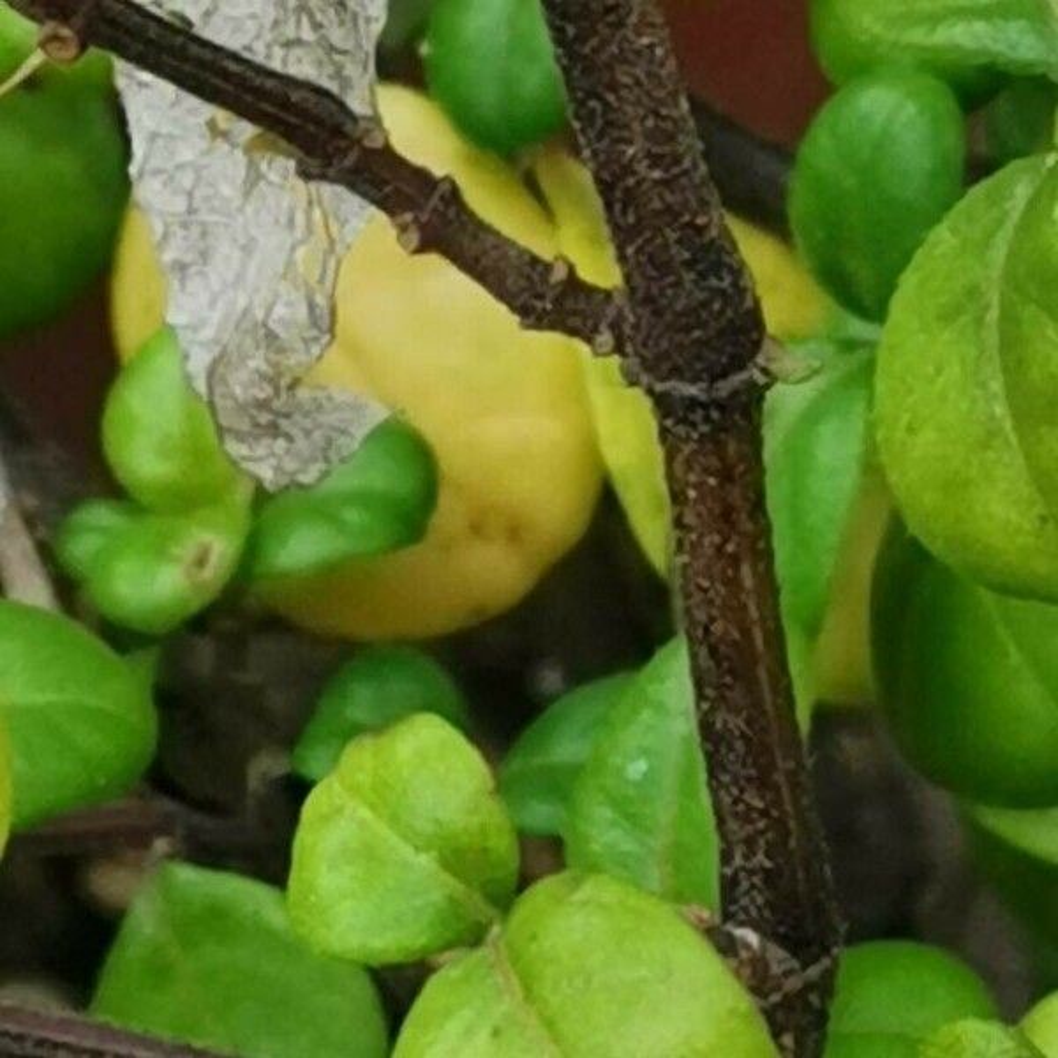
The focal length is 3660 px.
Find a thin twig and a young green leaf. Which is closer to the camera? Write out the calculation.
Thin twig: pixel (141, 831), depth ≈ 17.0 cm
Young green leaf: pixel (813, 485), depth ≈ 14.9 cm
Compare the depths: 14.9 < 17.0
Closer to the camera: young green leaf
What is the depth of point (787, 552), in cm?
14.9
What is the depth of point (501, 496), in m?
0.176
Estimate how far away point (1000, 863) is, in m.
0.166
